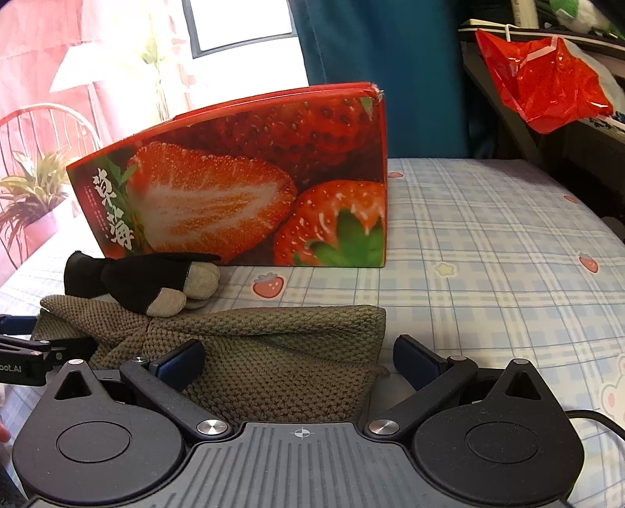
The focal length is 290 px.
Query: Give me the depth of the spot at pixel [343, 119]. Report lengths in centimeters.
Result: 15.4 centimetres.
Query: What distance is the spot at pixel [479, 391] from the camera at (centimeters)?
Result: 7.2 centimetres.
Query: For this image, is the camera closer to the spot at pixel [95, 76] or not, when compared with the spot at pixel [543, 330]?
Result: No.
